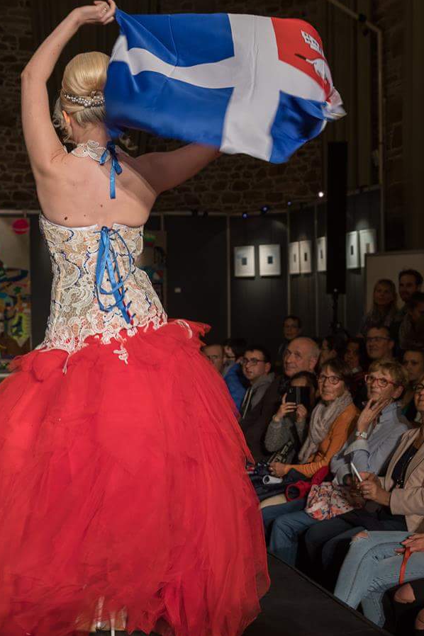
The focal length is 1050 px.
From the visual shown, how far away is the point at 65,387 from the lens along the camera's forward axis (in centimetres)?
243

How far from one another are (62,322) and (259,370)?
3.59m

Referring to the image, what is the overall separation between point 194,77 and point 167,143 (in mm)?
11807

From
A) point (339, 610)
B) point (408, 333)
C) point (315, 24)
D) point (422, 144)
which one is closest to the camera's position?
point (339, 610)

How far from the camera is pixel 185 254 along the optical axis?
14.0 meters

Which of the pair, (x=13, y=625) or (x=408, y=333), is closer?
(x=13, y=625)

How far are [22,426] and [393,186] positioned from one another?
9.64 m

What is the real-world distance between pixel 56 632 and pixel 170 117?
3.99 ft

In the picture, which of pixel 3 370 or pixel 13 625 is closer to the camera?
pixel 13 625

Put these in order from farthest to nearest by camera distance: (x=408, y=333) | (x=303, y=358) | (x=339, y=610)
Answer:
(x=408, y=333) → (x=303, y=358) → (x=339, y=610)

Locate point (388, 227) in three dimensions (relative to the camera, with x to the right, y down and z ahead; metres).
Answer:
(1.94, -0.98, 11.57)

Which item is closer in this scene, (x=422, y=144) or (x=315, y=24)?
(x=422, y=144)

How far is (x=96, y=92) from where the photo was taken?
2.49 meters

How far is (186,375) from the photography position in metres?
2.49

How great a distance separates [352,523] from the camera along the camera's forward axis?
4.29 m

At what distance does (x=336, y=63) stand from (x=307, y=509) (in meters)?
8.99

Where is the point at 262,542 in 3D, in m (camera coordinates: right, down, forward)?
(0.12, 0.55, 2.51)

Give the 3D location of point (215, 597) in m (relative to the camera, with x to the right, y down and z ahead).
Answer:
(0.01, 0.65, 2.37)

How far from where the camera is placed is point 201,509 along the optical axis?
2.37 metres

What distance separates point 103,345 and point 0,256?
11406 mm

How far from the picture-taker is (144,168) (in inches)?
102

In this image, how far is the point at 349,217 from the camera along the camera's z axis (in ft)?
41.0

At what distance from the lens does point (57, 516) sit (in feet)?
7.54
